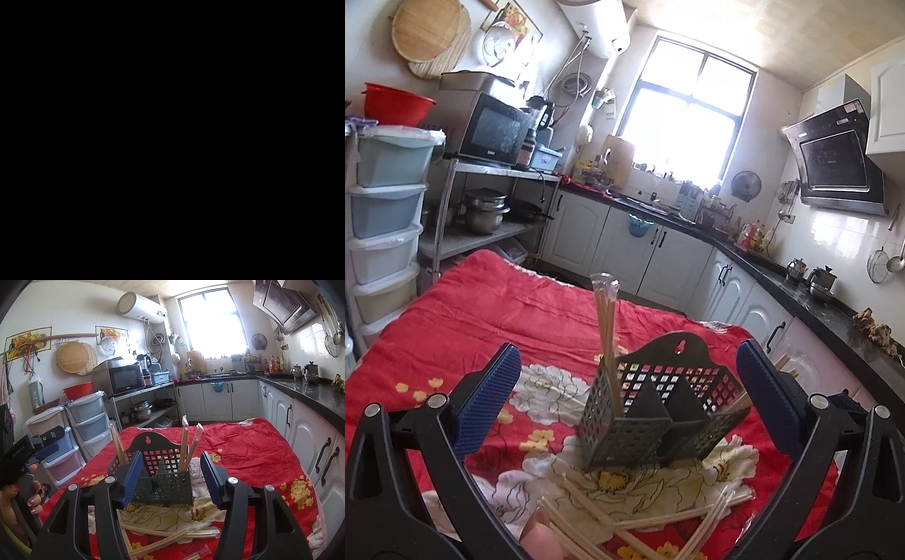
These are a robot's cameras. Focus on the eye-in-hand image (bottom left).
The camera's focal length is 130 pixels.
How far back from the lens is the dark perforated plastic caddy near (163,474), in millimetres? 228 millimetres
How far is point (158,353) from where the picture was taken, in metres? 2.098 metres
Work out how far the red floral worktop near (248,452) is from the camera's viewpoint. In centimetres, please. 36.2 centimetres
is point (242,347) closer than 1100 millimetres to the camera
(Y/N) N
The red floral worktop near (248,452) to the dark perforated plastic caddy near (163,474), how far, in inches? 11.5 inches
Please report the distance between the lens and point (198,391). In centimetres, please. 188.9 centimetres
